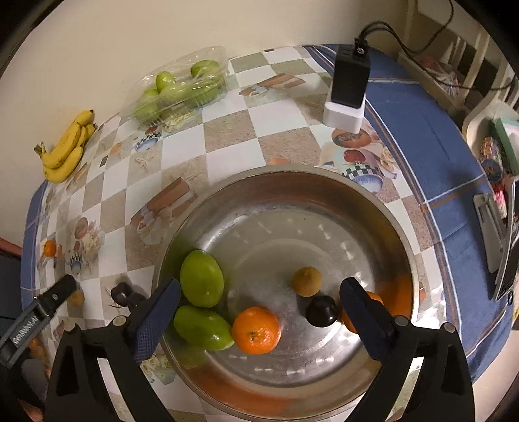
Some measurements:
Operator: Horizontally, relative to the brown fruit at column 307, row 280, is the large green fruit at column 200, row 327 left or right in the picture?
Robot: left
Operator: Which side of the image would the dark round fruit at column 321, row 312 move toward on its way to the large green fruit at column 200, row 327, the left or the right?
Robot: left
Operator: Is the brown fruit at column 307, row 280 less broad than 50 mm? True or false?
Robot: true
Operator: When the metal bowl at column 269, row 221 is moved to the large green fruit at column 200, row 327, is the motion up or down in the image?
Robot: down
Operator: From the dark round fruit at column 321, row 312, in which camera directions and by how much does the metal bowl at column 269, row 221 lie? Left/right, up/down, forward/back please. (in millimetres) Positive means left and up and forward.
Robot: 40, 73, 51
